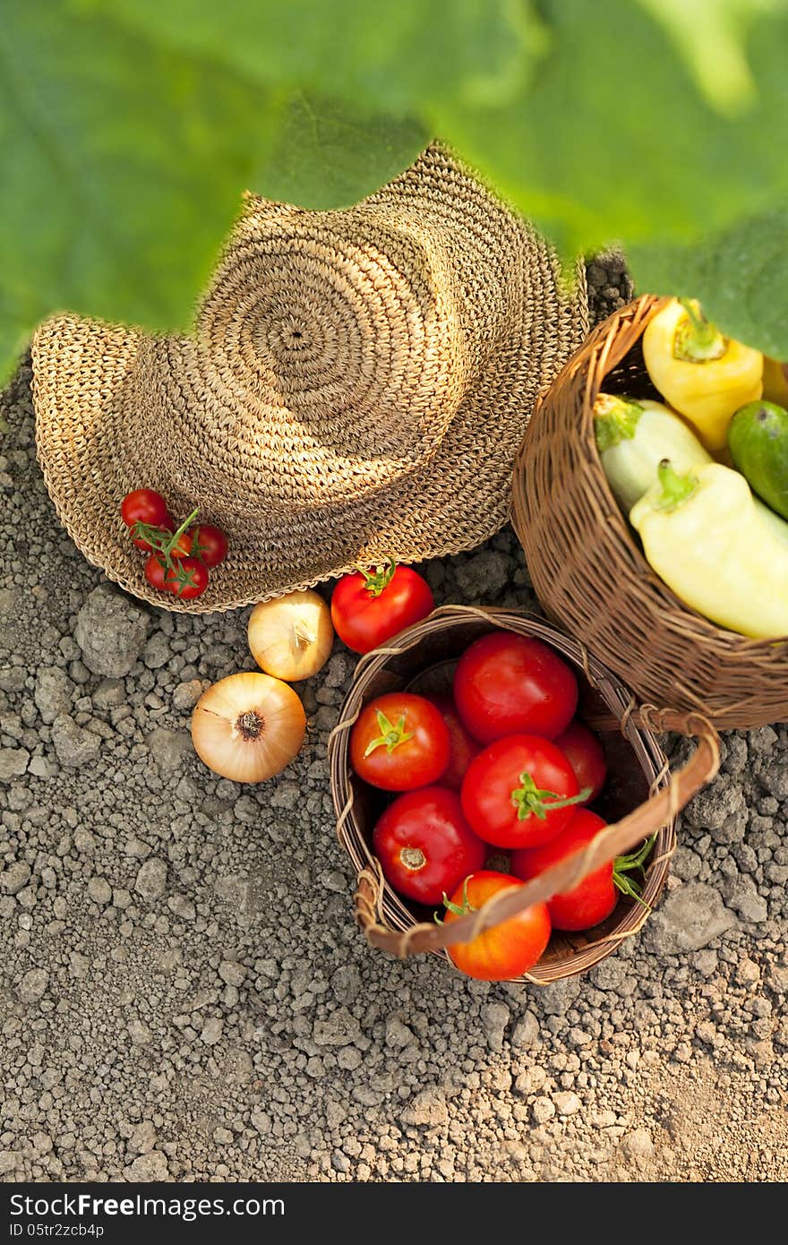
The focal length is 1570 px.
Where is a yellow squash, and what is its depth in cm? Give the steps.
Position in the image: (699, 369)
Opposite edges: (661, 310), (724, 446)
Span in pixels = √((724 − 661)² + (446 − 310)²) = 150 px
Physical span ≈ 8.0 cm
Distance = focal length × physical span ÷ span in pixels = 1570 × 8.0 ÷ 150 = 83.7 cm
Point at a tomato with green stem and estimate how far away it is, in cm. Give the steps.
Position in the image: (593, 884)
Opposite edges: (512, 853), (640, 890)
Span in pixels = √((640 − 512)² + (890 − 853)²) = 133 px
Physical span ≈ 8.3 cm
Distance = focal length × physical span ÷ span in pixels = 1570 × 8.3 ÷ 133 = 98.0 cm
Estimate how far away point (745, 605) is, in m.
0.820
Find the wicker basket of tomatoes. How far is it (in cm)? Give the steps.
Position in the image: (504, 797)
Opposite edges: (392, 640), (612, 950)
Span in pixels = √((612 − 392)² + (950 − 640)²) = 380 px
Physical span ≈ 23.9 cm
Distance = focal length × physical span ÷ span in pixels = 1570 × 23.9 ÷ 380 = 98.7 cm
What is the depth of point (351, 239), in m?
0.962
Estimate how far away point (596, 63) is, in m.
0.523
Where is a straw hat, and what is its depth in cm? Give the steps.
Position in the image: (316, 391)
Opposite edges: (55, 503), (581, 279)
Span in pixels = √((581 − 55)² + (503 − 279)²) = 572 px
Physical span ≈ 36.4 cm
Distance = focal length × physical span ÷ span in pixels = 1570 × 36.4 ÷ 572 = 99.9 cm
